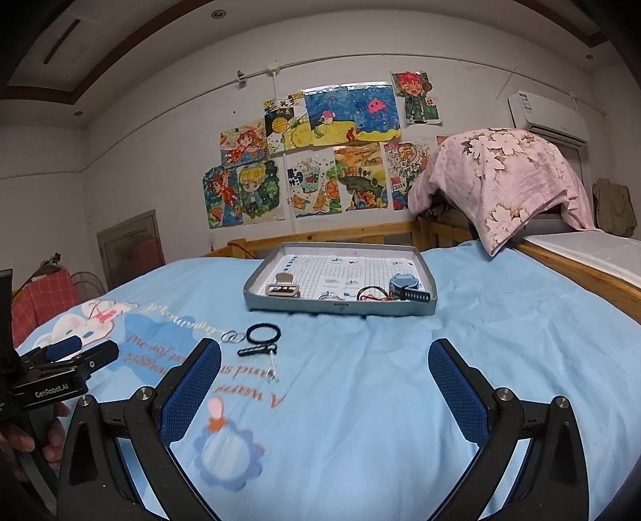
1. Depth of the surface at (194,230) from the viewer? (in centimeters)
145.2cm, roughly.
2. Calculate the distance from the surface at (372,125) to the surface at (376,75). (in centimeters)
Around 35.0cm, point to point.
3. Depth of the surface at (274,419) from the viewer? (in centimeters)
Roughly 20.3cm.
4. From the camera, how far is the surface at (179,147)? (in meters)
Roughly 1.310m.
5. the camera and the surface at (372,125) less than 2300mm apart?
Yes.
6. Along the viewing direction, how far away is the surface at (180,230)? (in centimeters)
It's about 146.3cm away.
